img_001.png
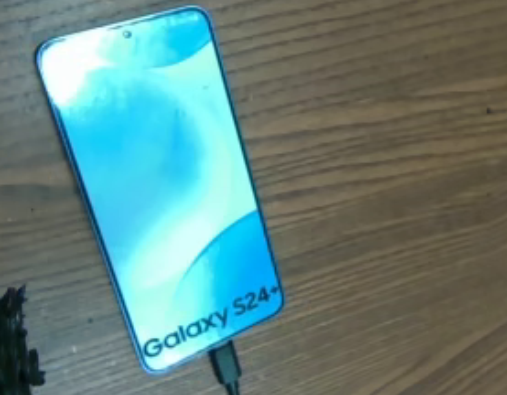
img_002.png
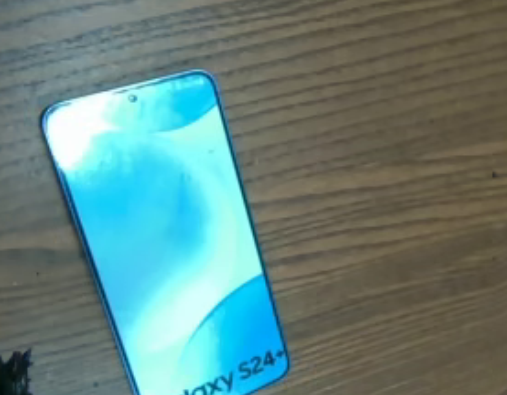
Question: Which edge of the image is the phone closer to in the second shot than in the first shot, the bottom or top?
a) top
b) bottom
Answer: b

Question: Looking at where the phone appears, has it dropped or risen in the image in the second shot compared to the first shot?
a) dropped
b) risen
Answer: a

